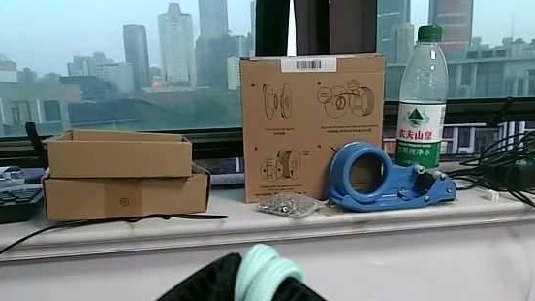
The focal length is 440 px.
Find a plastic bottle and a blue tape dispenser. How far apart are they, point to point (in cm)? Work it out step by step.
Plastic bottle: pixel (424, 101), depth ≈ 41.7 cm
Blue tape dispenser: pixel (382, 177), depth ≈ 40.8 cm
Difference in the image plane ≈ 8.3 cm
Depth difference = 41.7 - 40.8 = 0.9 cm
Straight-line distance = √(difference in the image plane² + depth difference²) = √(8.3² + 0.9²) = 8.3 cm
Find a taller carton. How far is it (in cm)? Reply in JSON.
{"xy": [312, 126], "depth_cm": 41.1}
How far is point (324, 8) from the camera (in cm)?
46.6
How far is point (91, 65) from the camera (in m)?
0.618
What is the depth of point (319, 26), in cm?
46.7
